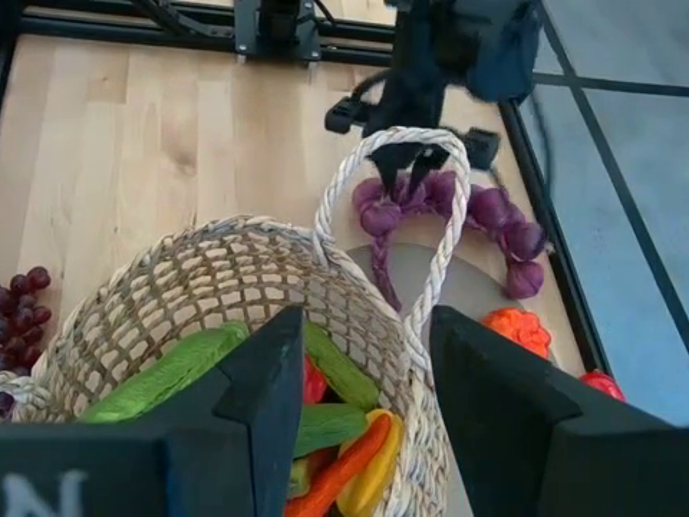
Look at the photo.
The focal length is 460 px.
How far is the fingertip position from the yellow pepper (m)?

~0.342 metres.

